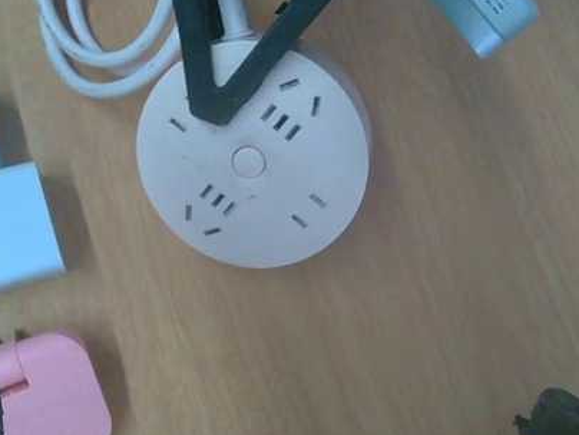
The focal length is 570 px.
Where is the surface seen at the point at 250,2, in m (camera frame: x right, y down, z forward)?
(-0.022, -0.120, 0.315)

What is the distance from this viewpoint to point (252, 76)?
21.4 centimetres

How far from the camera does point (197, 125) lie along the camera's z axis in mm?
231

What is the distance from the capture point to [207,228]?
0.812 ft

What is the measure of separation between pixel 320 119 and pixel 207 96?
0.045 meters

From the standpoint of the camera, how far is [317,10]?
190 millimetres

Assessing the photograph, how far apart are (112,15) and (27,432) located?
8.07 inches

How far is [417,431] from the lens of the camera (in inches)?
11.55

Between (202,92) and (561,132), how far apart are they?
249 millimetres

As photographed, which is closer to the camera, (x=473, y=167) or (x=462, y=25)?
(x=462, y=25)

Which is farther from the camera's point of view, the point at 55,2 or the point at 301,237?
the point at 55,2

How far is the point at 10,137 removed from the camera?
0.262m

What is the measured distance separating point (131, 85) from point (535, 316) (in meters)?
0.254

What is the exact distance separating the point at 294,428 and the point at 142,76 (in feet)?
0.588

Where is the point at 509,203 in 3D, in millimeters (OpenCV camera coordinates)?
(130, -8, 339)

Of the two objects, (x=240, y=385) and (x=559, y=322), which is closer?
(x=240, y=385)

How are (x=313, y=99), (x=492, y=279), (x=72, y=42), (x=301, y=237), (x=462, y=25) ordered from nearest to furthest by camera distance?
(x=462, y=25), (x=313, y=99), (x=301, y=237), (x=72, y=42), (x=492, y=279)

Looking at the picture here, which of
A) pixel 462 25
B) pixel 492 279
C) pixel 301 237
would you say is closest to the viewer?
pixel 462 25

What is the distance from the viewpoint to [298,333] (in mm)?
285

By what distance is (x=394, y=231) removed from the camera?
0.313 metres

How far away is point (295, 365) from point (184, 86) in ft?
0.476

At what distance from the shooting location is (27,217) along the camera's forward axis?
23.1 cm

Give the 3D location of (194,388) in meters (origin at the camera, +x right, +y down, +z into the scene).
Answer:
(-0.045, 0.081, 0.264)
